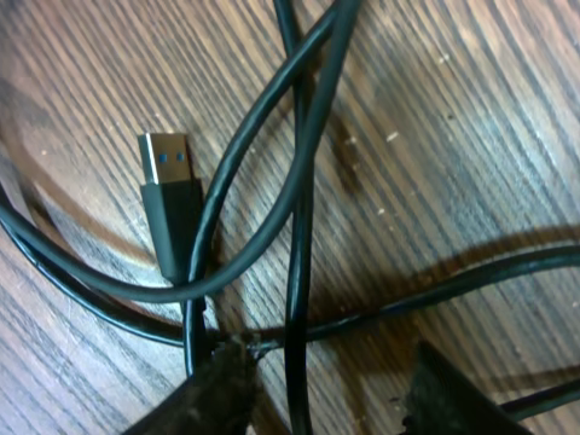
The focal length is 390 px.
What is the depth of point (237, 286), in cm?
11.5
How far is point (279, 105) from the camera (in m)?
0.11
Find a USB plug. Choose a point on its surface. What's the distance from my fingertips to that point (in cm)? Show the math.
Where the fingertips would meet: pixel (336, 359), depth ≈ 9.5 cm
USB plug: pixel (169, 199), depth ≈ 10.3 cm
Forward = object depth - fingertip depth = 10.3 - 9.5 = 0.8 cm
Right of the fingertips ≈ -4.4 cm
Down from the fingertips ≈ -3.9 cm
Straight-line distance = √(forward² + right² + down²) = √(0.8² + (-4.4)² + (-3.9)²) = 5.9 cm
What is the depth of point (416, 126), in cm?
10.1
